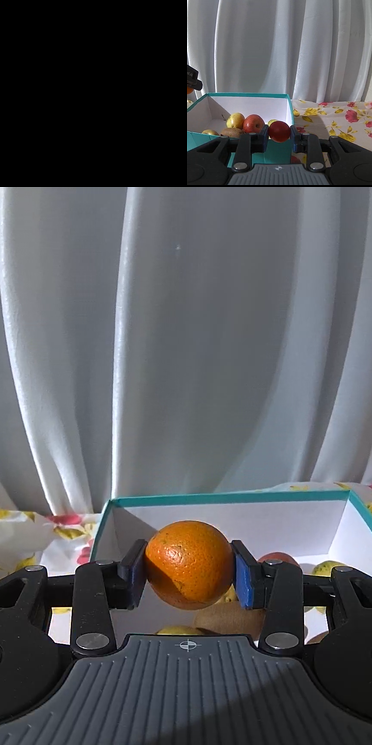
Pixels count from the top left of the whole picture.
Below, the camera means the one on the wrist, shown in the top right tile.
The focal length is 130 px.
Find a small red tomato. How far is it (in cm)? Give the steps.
Position in the image: (279, 131)
Endpoints: (279, 120), (279, 142)
Apparent span = 142 − 120 = 22 px
Physical span ≈ 2.3 cm
Depth = focal length × physical span / apparent span = 130 × 2.3 / 22 = 13.6 cm
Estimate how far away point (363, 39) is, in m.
0.496
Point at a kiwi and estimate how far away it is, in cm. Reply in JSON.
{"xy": [232, 132], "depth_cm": 32.8}
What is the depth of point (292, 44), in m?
0.492
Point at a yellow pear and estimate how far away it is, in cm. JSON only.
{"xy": [235, 120], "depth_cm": 36.5}
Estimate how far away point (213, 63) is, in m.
0.476
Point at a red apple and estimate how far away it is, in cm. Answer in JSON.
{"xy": [253, 123], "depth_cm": 35.3}
